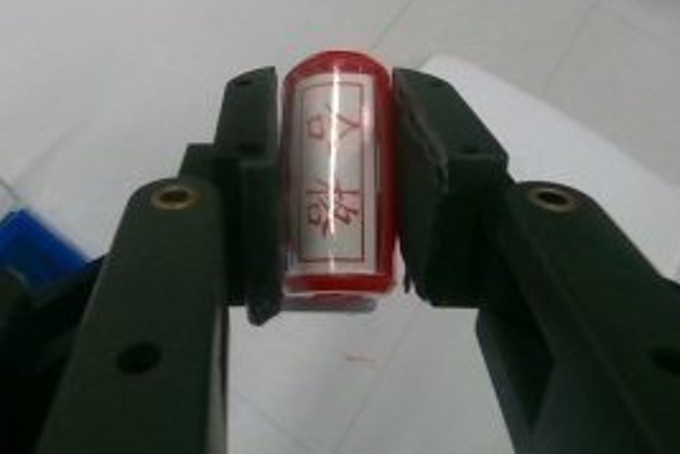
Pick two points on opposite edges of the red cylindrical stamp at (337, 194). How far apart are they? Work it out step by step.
Actual span: about 4.9 cm
Edge pixels: (337, 52), (337, 304)
Apparent span = 304 - 52 = 252 px
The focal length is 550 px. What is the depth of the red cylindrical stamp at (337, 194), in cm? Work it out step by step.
Depth = focal length * actual span / apparent span = 550 * 4.9 / 252 = 10.7 cm
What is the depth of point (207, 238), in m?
0.072
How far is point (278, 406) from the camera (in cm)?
22.0
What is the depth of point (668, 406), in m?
0.049
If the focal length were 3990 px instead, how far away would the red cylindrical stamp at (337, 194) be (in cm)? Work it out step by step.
Depth = focal length * actual span / apparent span = 3990 * 4.9 / 252 = 77.6 cm
